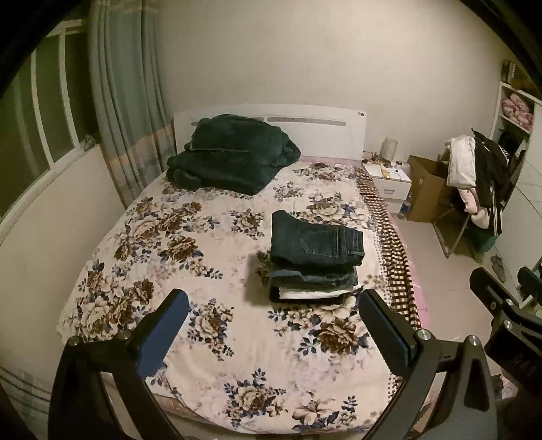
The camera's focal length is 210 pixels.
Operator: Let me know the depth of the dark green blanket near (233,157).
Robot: Somewhere near 1313mm.
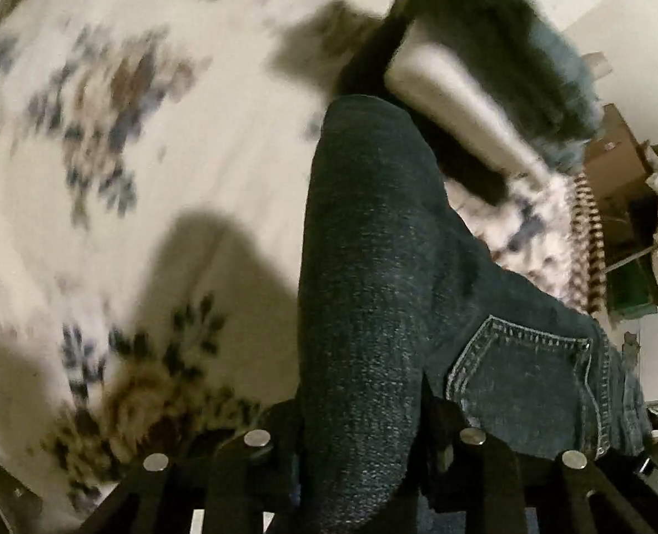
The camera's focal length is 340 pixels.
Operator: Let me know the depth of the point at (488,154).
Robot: Somewhere near 362mm.
